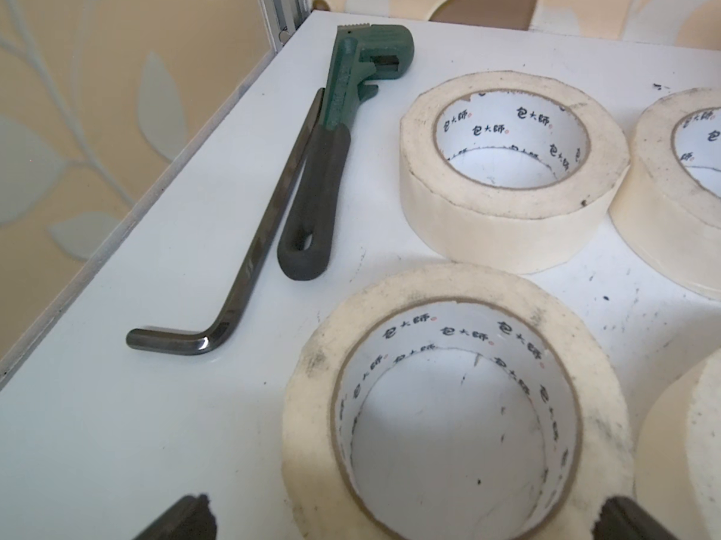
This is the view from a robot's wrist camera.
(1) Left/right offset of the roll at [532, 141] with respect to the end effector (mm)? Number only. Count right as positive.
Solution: 79
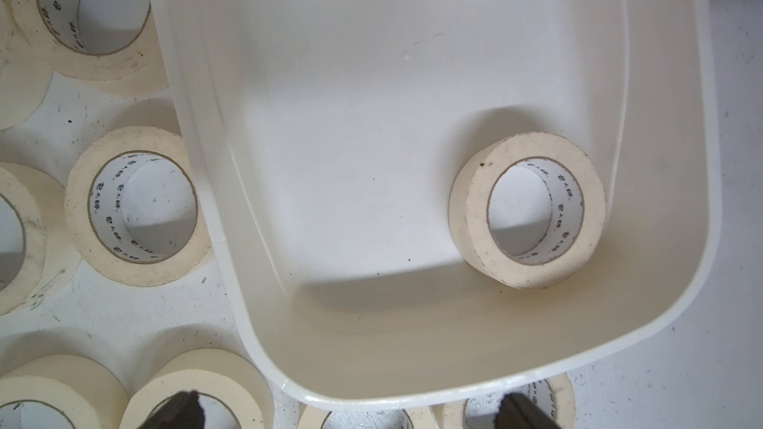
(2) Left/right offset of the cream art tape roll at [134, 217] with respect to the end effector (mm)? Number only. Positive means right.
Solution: -184
